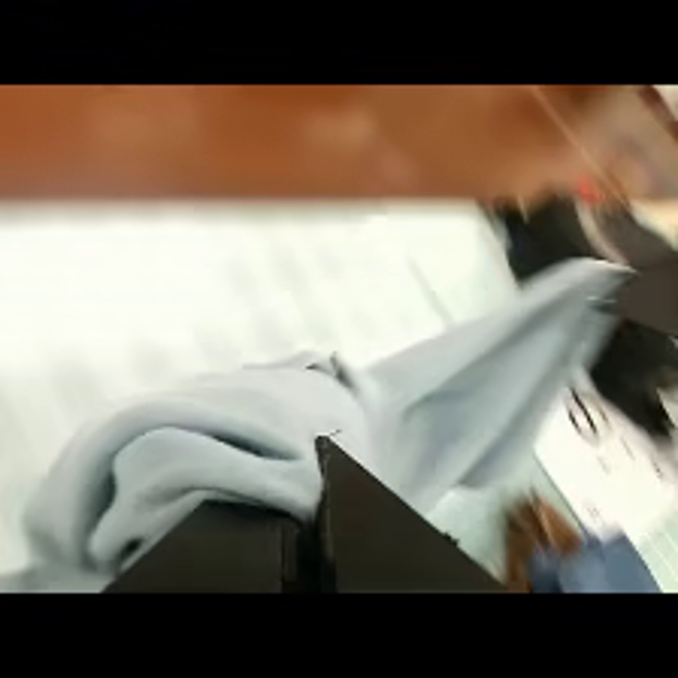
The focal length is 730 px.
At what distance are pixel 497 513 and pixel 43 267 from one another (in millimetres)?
537

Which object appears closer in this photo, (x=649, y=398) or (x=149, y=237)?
(x=149, y=237)

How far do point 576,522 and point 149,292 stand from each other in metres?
0.569

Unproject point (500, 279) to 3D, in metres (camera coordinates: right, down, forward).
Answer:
(0.277, -0.106, 1.088)

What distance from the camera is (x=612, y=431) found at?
103.5 cm

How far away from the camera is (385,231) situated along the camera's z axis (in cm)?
95.5

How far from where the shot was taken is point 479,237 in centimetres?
112.2

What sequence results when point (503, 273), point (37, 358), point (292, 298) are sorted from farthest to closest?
point (503, 273), point (292, 298), point (37, 358)

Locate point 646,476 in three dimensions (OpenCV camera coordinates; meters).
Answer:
(0.463, 0.177, 1.019)

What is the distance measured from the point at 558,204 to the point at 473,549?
2.005 ft

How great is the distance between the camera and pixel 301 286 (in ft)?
2.619

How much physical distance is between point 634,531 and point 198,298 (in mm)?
635

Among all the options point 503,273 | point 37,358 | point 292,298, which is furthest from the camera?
point 503,273

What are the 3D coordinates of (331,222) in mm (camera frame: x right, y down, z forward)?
(19, -157, 888)

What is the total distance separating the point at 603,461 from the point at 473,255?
0.342 m

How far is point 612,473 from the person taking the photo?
97.6cm

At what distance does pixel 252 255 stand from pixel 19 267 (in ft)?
0.830

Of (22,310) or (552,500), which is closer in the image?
(22,310)

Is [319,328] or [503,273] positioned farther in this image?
[503,273]

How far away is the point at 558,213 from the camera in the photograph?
1112 millimetres

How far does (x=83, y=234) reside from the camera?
639 mm

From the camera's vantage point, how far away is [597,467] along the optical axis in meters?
0.962

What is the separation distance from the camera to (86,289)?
24.44 inches
